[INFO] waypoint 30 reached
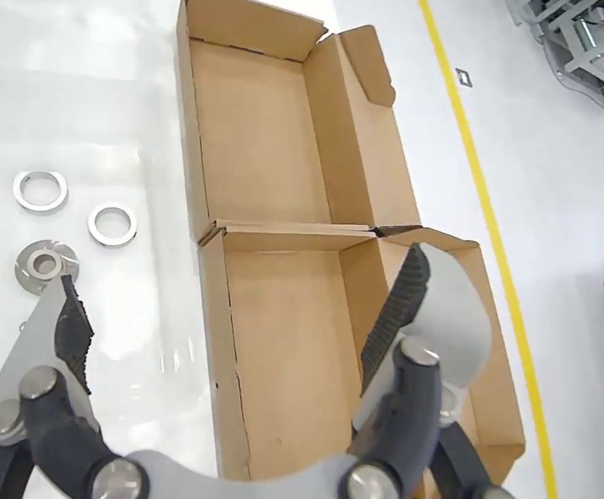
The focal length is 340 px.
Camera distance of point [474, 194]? 80.6 inches
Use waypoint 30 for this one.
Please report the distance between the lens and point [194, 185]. 14.5 inches
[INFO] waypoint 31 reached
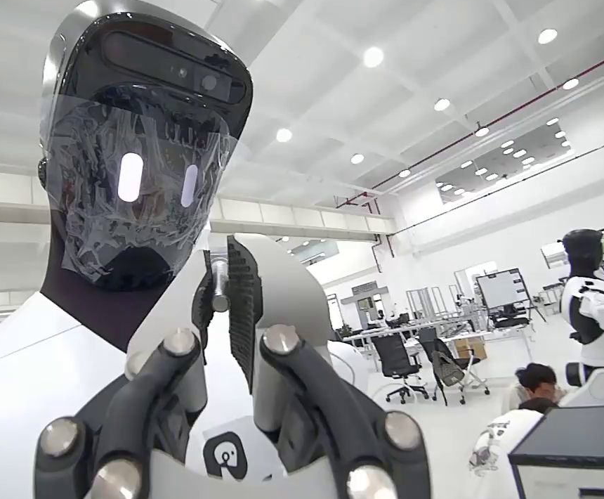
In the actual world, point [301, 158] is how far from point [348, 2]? 98.2 inches
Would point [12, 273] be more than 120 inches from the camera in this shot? Yes
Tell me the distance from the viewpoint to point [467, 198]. 248.1 inches
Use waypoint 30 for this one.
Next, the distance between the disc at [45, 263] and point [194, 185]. 6.7 inches
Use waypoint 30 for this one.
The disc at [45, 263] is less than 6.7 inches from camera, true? No
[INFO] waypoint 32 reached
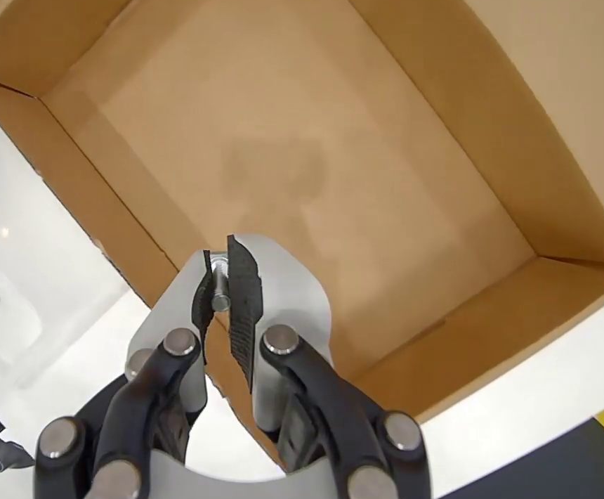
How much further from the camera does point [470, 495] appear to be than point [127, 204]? 19.9 inches
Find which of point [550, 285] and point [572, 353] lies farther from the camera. Point [572, 353]
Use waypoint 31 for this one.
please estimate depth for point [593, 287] 57.0 inches
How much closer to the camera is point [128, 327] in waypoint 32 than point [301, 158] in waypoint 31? 211.9 inches
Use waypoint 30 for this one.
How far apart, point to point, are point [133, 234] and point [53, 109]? 6.7 inches
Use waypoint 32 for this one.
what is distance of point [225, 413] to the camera 11.1 inches
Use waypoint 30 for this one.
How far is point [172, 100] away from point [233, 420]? 15.1 inches
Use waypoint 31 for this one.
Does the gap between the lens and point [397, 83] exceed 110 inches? Yes
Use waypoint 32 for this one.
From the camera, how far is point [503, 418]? 10.7 inches
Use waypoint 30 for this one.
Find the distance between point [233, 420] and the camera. 11.9 inches
